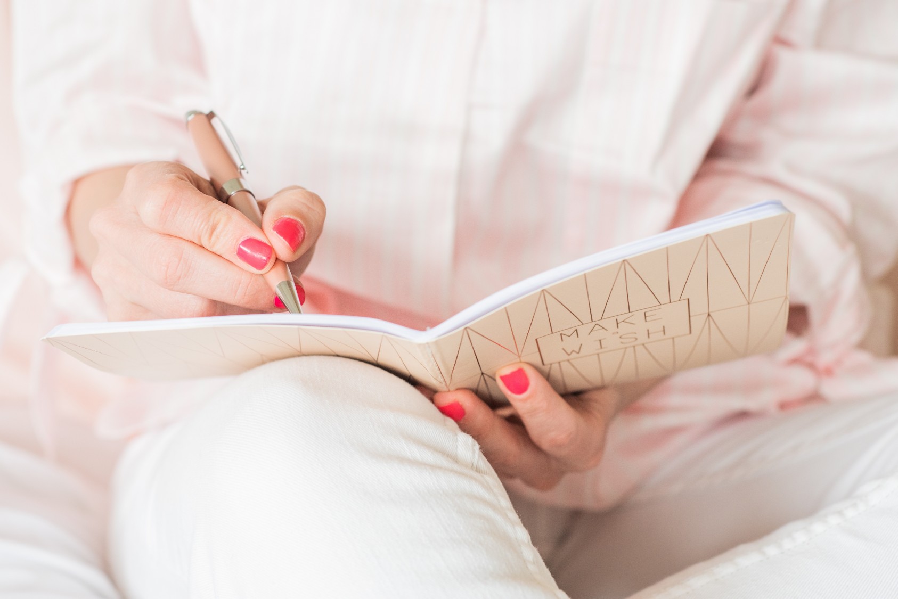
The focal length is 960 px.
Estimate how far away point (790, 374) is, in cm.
48.8
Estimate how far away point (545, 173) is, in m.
0.468
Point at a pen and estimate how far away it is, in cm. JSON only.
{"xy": [235, 191], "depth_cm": 35.3}
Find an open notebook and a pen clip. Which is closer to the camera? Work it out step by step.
Open notebook: pixel (519, 320), depth ≈ 31.9 cm
Pen clip: pixel (231, 140), depth ≈ 36.8 cm
Depths: 31.9 < 36.8
Closer: open notebook
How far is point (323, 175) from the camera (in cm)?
45.9
